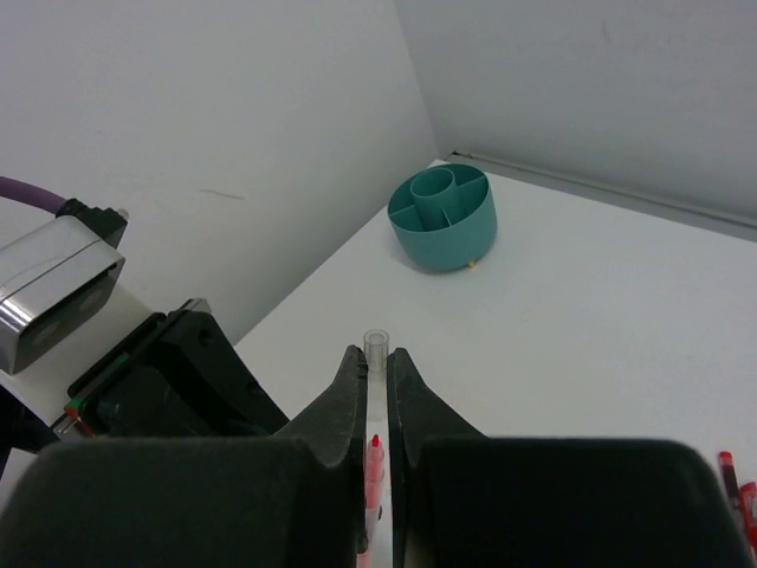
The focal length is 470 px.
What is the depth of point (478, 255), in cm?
65.3
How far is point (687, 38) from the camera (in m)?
0.521
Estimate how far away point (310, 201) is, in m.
0.838
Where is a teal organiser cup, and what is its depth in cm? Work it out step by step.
Position in the image: (442, 215)
Endpoints: (428, 170), (461, 266)
Size in the image = √((461 - 428)² + (266 - 170)²) = 102 px
Real size ≈ 14.4 cm
Depth = focal length · real size / size in the image = 470 · 14.4 / 102 = 66.4 cm
